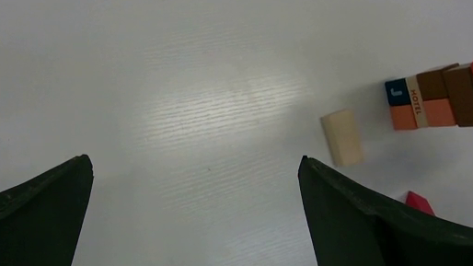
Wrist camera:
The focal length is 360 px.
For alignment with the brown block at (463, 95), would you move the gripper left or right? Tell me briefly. From what I can see, right.
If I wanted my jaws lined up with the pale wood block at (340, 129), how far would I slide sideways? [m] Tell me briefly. 0.152 metres to the right.
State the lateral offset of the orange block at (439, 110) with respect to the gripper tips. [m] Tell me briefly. About 0.251 metres to the right.
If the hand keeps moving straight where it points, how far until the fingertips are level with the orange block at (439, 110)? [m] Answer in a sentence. I'd say 0.168 metres.
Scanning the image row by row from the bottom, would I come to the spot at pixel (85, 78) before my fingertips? No.
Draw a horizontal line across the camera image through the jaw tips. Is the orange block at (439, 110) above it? Yes.
